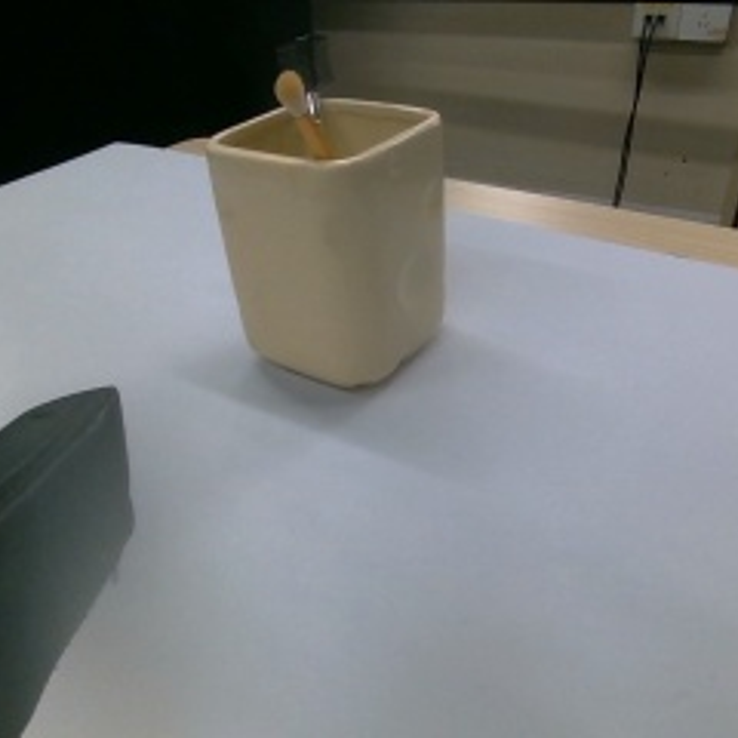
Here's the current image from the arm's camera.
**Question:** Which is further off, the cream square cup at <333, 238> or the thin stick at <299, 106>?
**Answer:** the cream square cup

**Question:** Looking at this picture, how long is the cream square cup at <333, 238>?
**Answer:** 5.3 inches

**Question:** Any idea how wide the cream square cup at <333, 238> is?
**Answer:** 3.7 inches

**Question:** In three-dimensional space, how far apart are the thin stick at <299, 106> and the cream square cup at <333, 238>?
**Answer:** 2.1 inches

